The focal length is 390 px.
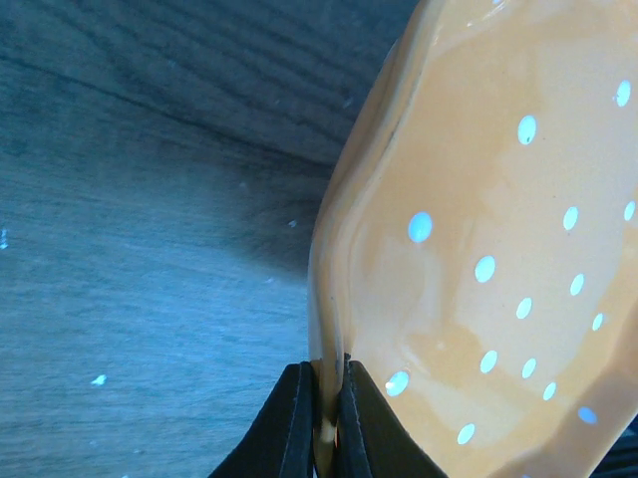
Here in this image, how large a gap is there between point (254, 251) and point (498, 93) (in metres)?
0.118

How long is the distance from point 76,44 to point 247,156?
0.071 m

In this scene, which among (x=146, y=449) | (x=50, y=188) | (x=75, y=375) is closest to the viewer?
(x=50, y=188)

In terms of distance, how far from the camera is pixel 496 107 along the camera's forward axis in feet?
0.369

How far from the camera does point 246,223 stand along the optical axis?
17.7cm

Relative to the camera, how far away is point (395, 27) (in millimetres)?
184

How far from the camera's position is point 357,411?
2.62 inches

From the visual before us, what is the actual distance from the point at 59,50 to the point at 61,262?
0.249 ft

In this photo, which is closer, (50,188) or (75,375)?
(50,188)

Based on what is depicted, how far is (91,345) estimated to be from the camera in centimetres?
16.0

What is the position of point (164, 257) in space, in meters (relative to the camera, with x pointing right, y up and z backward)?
(-0.067, -0.006, -0.165)

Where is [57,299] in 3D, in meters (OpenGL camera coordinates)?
(-0.104, -0.022, -0.151)

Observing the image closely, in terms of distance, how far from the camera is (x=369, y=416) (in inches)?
2.53

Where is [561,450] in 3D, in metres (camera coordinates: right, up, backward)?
(0.099, -0.086, -0.160)

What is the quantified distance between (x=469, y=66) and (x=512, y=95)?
18mm

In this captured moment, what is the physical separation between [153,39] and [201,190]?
5.9 centimetres

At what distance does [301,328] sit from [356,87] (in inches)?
4.83

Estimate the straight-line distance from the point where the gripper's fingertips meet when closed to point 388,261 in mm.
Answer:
35

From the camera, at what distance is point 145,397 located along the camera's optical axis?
0.177 metres

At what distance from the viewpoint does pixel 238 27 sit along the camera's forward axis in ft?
0.506

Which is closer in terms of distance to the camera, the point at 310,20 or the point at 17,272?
the point at 17,272

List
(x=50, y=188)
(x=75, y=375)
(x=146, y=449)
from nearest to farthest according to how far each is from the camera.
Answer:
(x=50, y=188)
(x=75, y=375)
(x=146, y=449)

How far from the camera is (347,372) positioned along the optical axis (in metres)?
0.082

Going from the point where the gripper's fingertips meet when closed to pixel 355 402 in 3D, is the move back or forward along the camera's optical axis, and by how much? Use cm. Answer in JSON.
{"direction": "back", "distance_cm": 2.5}

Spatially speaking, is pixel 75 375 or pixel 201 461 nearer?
pixel 75 375

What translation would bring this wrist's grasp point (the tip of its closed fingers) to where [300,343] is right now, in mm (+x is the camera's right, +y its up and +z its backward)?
(-13, -19, -112)

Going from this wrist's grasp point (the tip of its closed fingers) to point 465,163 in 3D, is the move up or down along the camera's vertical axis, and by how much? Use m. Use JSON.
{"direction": "up", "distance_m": 0.057}
